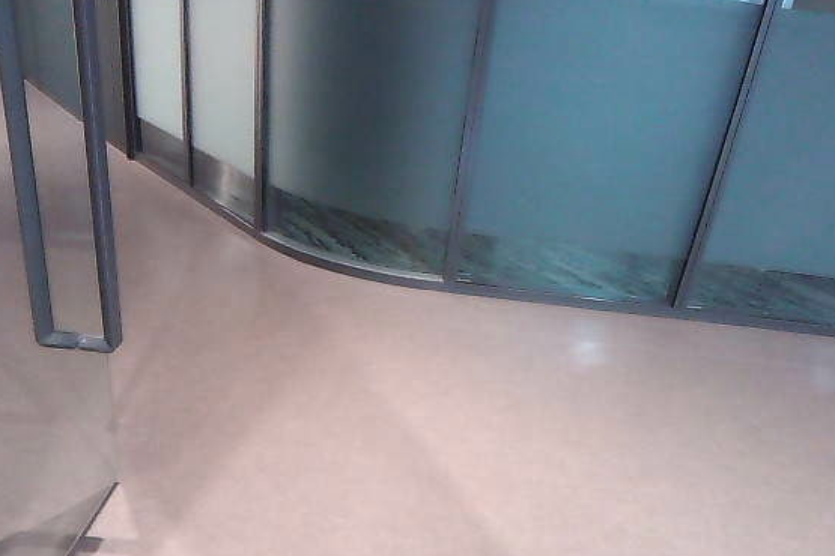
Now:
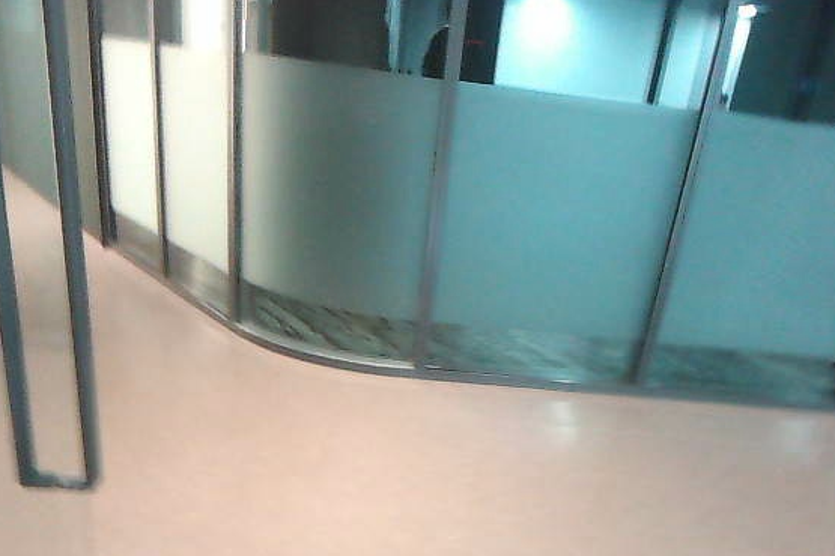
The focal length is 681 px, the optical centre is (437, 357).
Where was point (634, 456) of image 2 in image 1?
[673, 374]
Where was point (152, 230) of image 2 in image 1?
[178, 138]
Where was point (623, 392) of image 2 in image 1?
[661, 314]
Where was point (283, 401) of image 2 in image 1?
[310, 308]
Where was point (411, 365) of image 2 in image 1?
[440, 278]
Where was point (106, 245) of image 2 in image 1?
[131, 157]
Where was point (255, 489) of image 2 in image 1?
[280, 385]
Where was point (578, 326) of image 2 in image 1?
[618, 243]
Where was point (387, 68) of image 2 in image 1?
out of view
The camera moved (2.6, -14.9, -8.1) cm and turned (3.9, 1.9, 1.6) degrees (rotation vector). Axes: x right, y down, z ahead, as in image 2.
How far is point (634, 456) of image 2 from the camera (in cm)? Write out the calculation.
Match in image 1: (673, 374)
Lens distortion: small
With the camera's turn undone = (673, 374) rotated by (-3.9, -1.9, -1.6) degrees = (650, 414)
Parallax in y = 414 - 456 = -42 px
Pixels from centre = 414 - 357 = 57 px
Depth = (focal length * move down - pixels from centre * move ahead) / parallax = (681 * (-14.9) - 57 * (-8.1)) / (-42) = (-10146.9 - (-461.7)) / (-42) = -9685.2 / (-42) = 230.6 cm
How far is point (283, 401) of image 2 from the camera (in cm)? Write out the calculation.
Match in image 1: (310, 308)
Lens distortion: small
With the camera's turn undone = (310, 308) rotated by (-3.9, -1.9, -1.6) degrees = (286, 358)
Parallax in y = 358 - 401 = -43 px
Pixels from centre = 358 - 357 = 1 px
Depth = (focal length * move down - pixels from centre * move ahead) / parallax = (681 * (-14.9) - 1 * (-8.1)) / (-43) = (-10146.9 - (-8.1)) / (-43) = -10138.8 / (-43) = 235.8 cm
